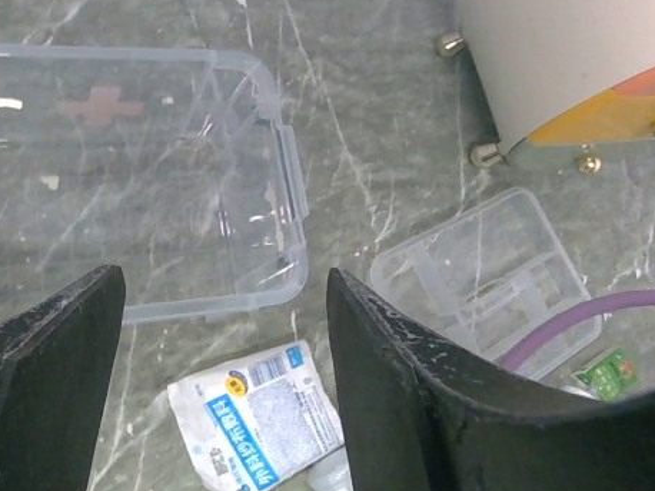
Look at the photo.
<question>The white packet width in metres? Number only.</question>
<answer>0.11</answer>
